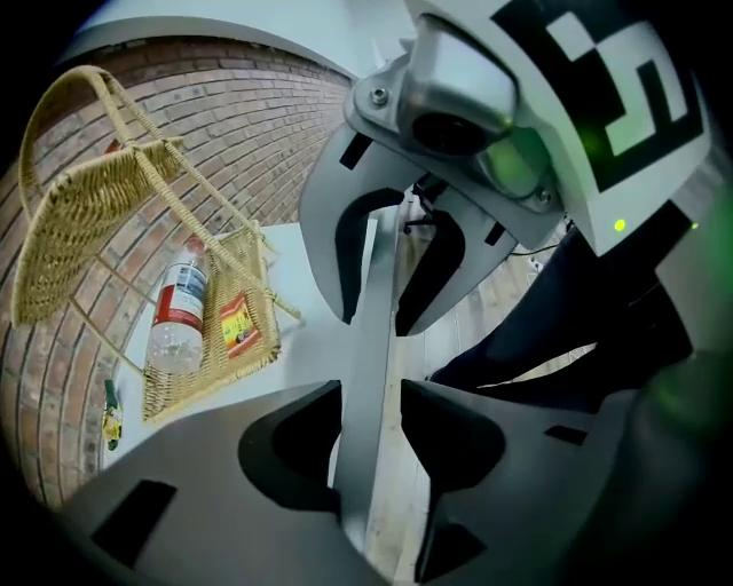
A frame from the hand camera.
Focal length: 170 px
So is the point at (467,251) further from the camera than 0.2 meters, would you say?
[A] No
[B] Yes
A
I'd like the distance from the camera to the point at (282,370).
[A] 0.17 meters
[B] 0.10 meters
A
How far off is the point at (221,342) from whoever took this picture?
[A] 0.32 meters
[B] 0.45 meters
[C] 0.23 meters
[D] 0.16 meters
D
